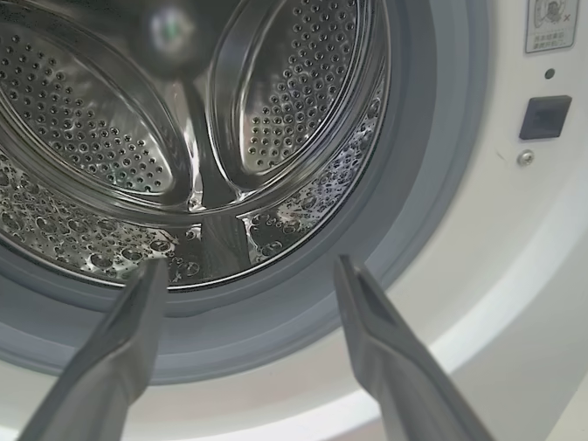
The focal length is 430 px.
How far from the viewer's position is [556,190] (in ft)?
0.791

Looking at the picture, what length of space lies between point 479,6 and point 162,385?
0.287m

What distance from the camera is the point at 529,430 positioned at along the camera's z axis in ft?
1.189

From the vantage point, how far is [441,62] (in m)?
0.196

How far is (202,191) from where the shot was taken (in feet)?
1.865

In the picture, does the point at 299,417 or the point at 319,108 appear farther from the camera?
the point at 319,108

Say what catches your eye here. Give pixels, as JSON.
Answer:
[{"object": "steel drum", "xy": [102, 89]}]

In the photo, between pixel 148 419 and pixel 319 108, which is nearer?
pixel 148 419

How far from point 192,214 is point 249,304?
328 mm

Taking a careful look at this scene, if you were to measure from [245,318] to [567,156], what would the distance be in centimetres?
20.1

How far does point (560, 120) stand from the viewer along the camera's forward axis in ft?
0.742

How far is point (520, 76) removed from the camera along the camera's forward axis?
0.699 feet

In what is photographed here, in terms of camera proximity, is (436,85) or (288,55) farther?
(288,55)

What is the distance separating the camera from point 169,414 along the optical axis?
294 mm

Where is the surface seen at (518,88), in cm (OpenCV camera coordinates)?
(10.7, -6.3, 21.7)

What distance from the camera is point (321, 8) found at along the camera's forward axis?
19.06 inches

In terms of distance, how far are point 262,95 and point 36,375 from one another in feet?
1.275

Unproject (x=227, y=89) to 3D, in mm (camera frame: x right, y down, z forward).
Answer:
(-79, -156, 505)
